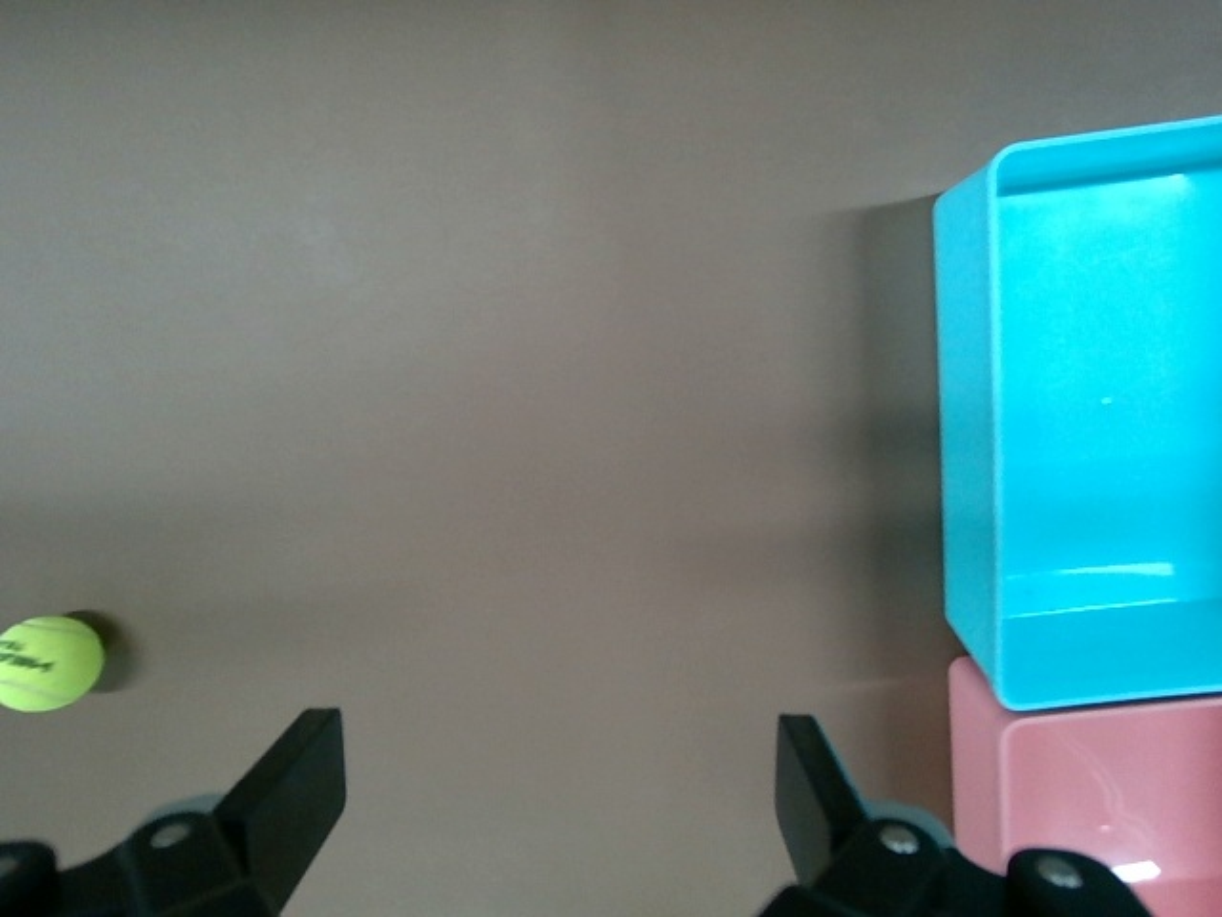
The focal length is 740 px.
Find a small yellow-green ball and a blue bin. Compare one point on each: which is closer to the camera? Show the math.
Small yellow-green ball: at (50, 663), depth ≈ 49.0 cm
Blue bin: at (974, 478), depth ≈ 43.7 cm
Comparison: 43.7 < 49.0
Closer to the camera: blue bin
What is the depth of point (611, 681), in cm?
53.6
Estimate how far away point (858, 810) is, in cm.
11.5
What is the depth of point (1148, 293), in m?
0.477
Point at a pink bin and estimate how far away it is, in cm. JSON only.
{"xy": [1089, 784], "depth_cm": 53.7}
